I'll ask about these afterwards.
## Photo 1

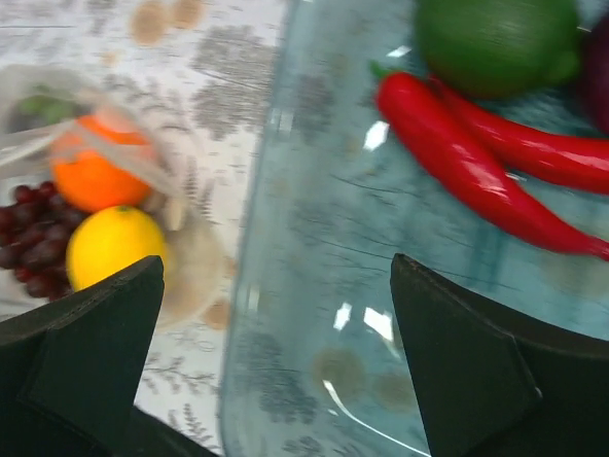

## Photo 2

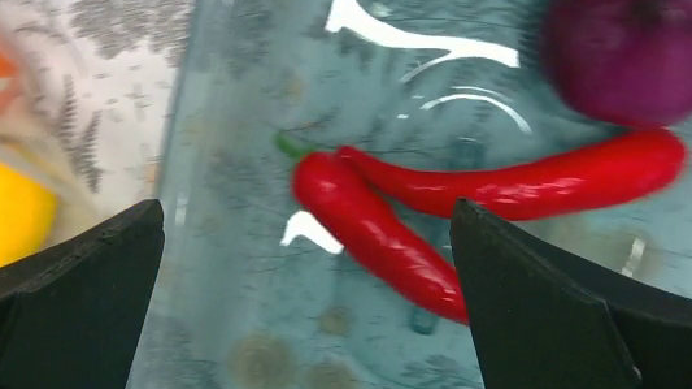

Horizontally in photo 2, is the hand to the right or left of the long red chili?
left
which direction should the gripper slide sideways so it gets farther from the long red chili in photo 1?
left
